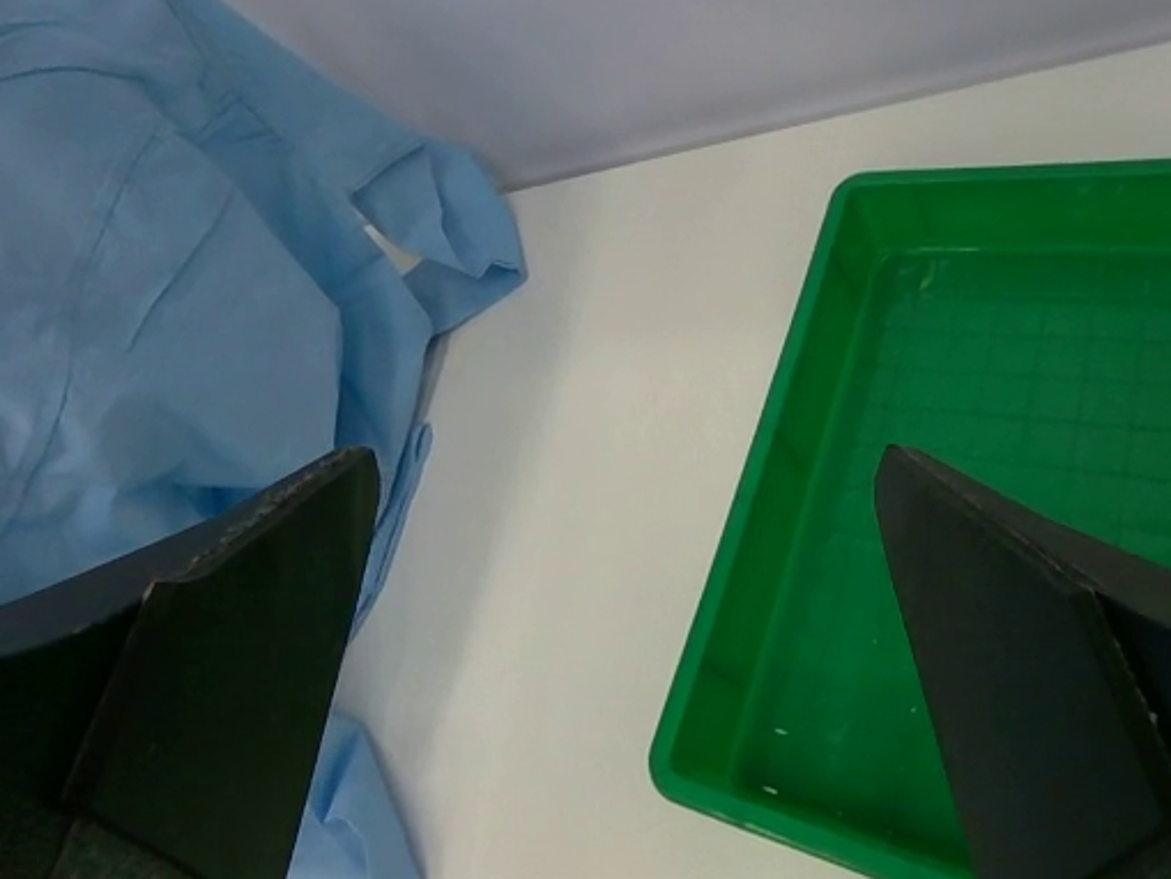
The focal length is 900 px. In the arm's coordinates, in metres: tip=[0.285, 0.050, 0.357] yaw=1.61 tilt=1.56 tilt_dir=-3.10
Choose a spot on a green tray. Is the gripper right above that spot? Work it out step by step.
Green tray: at (1091, 334)
Spot straight below the gripper: (974, 839)
Offset right in the picture ≈ 0.121 m
Offset up in the picture ≈ 0.236 m
Picture right, in the arm's axes = (cos(yaw), sin(yaw)) = (cos(1.61), sin(1.61)) = (-0.039, 0.999)
Picture up, in the arm's axes = (-sin(yaw), cos(yaw)) = (-0.999, -0.039)
Move = offset right × picture right + offset up × picture up = 0.121 × (-0.039, 0.999) + 0.236 × (-0.999, -0.039) = (-0.240, 0.112) m
New position = tip + move = (0.285, 0.050) + (-0.240, 0.112) = (0.045, 0.162) m
Length of the move = √((-0.240)² + 0.112²) = 0.265 m
Lined up (within 0.02 m)? 0.265 ≥ 0.02, so no
